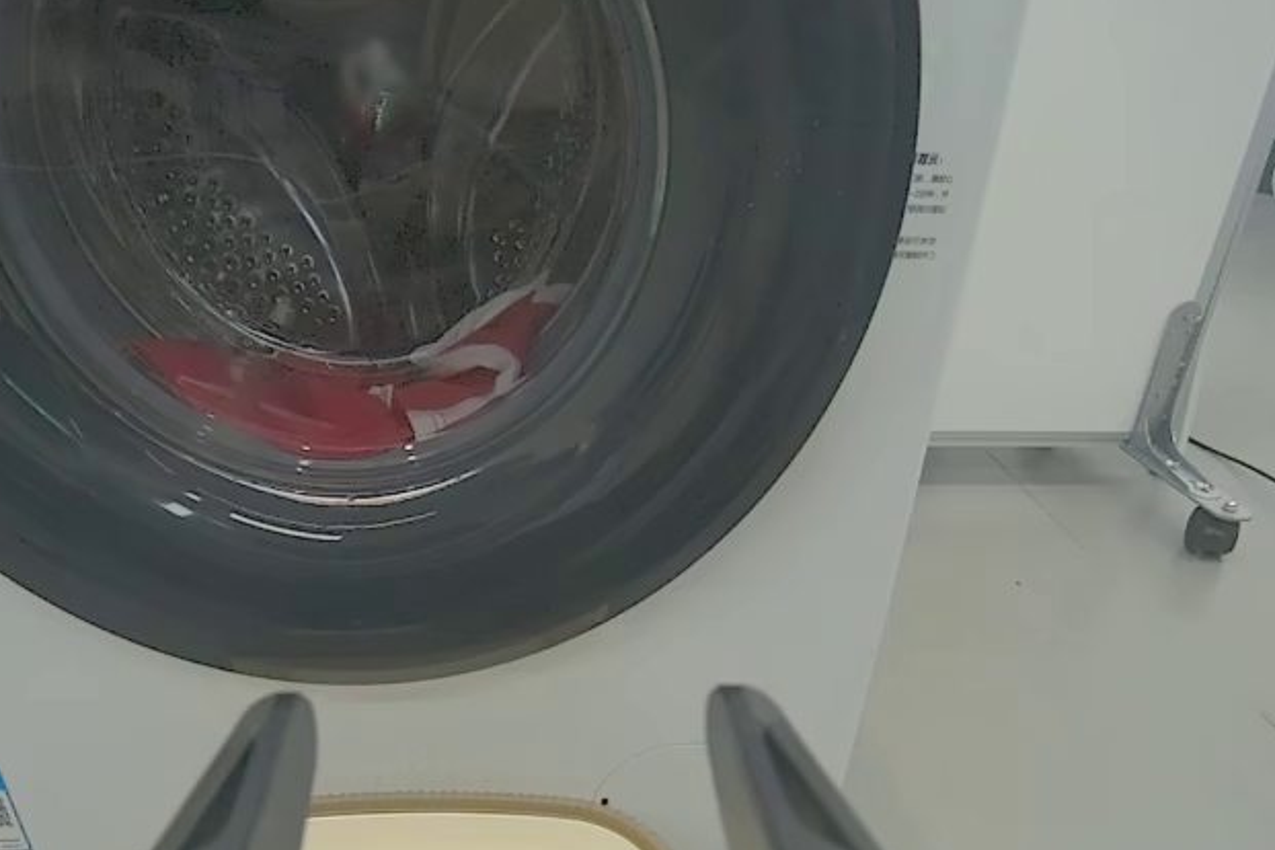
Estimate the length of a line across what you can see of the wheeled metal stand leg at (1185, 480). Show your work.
True size ~ 23.1 cm
Edge pixels: (1158, 348), (1202, 557)
Size in pixels = sqrt((1202 - 1158)**2 + (557 - 348)**2) = 214 px
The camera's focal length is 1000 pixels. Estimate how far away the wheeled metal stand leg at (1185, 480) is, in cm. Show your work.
Distance = focal length * true size / size in pixels = 1000 * 23.1 / 214 = 107.9 cm
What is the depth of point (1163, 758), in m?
0.748
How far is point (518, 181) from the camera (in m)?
0.453
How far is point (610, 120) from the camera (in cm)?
40.9
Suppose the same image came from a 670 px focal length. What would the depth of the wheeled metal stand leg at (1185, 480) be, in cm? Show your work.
Distance = focal length * true size / size in pixels = 670 * 23.1 / 214 = 72.3 cm
